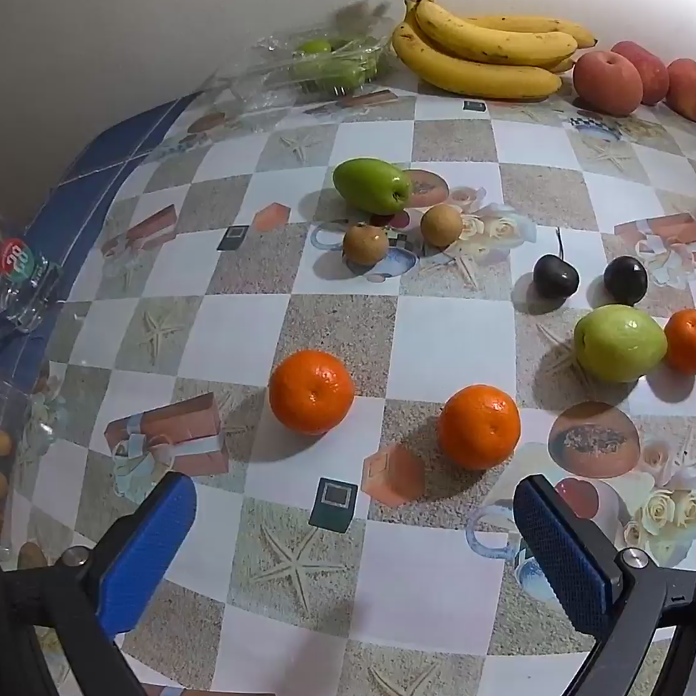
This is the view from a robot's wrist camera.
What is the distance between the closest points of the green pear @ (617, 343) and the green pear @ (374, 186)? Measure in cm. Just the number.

12.8

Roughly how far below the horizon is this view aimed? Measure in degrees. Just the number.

62

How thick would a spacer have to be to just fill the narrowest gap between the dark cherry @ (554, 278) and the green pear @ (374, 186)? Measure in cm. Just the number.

9.0

